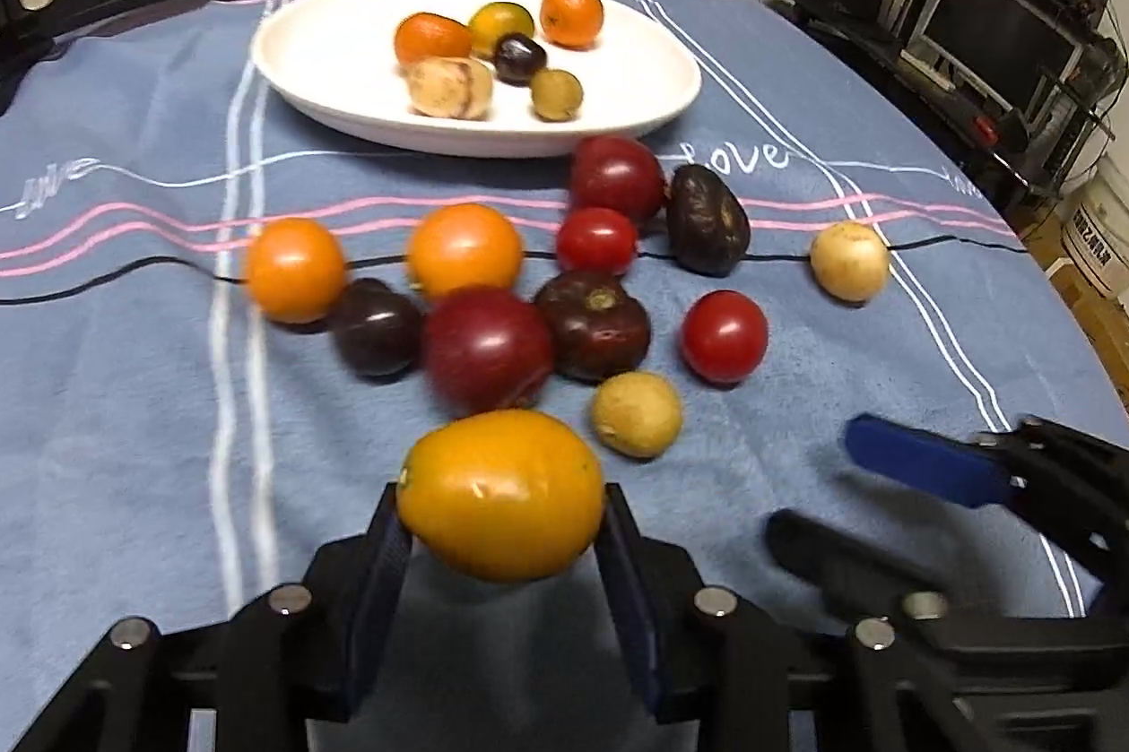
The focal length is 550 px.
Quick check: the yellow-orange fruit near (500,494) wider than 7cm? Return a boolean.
false

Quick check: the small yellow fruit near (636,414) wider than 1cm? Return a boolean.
true

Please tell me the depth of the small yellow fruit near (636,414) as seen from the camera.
The small yellow fruit near (636,414) sits about 15.3cm away.

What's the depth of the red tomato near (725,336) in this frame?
About 17.1cm.

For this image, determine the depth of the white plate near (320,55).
I'd say 28.2cm.

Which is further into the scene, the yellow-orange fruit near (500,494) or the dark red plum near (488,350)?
My answer is the dark red plum.

